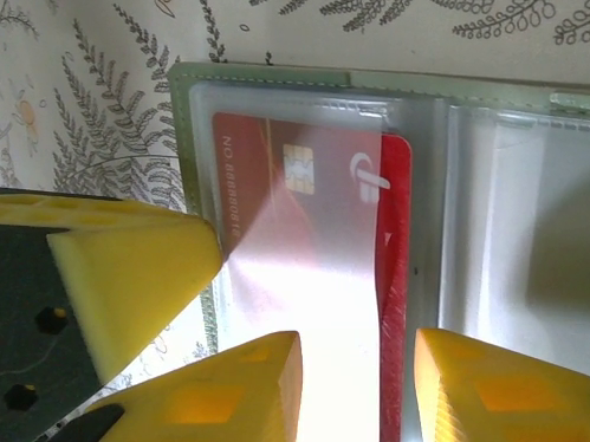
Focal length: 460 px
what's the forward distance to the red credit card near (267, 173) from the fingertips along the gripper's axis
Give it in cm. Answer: 3.2 centimeters from the fingertips.
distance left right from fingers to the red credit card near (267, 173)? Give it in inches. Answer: My estimate is 0.8 inches to the left.
